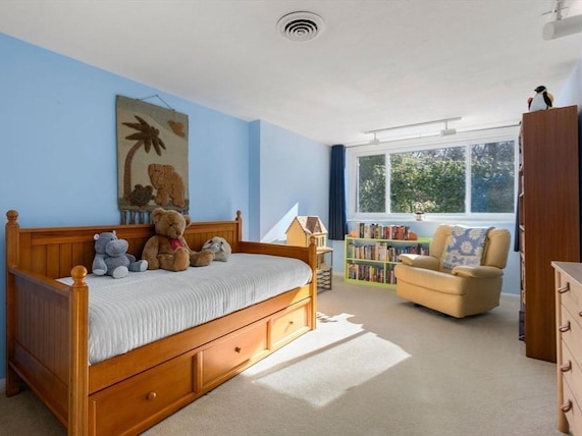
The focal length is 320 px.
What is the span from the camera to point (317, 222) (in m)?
4.31

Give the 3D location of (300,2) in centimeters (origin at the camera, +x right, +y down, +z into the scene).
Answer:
(5, -110, 166)

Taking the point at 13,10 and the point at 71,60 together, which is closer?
the point at 13,10

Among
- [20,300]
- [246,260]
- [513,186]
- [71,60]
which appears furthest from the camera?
[513,186]

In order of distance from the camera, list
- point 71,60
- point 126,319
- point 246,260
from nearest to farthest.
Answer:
1. point 126,319
2. point 71,60
3. point 246,260

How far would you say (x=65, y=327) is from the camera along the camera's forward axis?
4.45 ft

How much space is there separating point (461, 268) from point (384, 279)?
58.8 inches

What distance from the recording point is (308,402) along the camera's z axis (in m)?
1.84

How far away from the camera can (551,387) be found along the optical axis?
2.03 m

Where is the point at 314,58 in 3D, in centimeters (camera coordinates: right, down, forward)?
(16, -111, 226)

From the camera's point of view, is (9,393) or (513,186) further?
(513,186)

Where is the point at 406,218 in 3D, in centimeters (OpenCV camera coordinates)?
(172, 1, 492)

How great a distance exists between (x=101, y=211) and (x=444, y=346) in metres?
2.87

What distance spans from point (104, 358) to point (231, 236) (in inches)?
83.6

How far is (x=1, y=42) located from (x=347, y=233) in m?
4.46

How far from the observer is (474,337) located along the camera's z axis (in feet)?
9.27

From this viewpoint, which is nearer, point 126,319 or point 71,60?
point 126,319

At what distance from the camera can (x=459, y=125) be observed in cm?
409

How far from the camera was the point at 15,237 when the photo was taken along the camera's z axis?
6.13ft

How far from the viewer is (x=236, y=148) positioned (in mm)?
3641

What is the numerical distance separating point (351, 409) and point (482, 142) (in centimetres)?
397

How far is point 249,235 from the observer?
12.6 ft

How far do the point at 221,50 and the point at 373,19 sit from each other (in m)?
0.97
